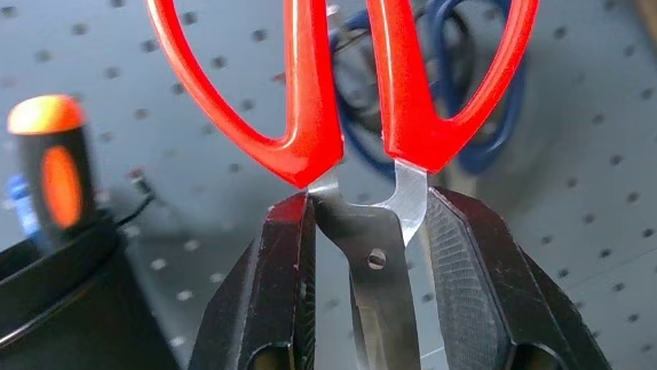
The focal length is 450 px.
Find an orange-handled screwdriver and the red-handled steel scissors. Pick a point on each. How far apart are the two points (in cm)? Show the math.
Orange-handled screwdriver: at (46, 124), depth ≈ 18.3 cm
Red-handled steel scissors: at (422, 141), depth ≈ 9.8 cm
Difference in the image plane ≈ 13.6 cm
Depth difference = 18.3 − 9.8 = 8.5 cm
Distance = √(difference in the image plane² + depth difference²) = √(13.6² + 8.5²) = 16.0 cm
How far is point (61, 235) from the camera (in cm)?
19.2
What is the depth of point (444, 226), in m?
0.09
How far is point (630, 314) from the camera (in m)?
0.28
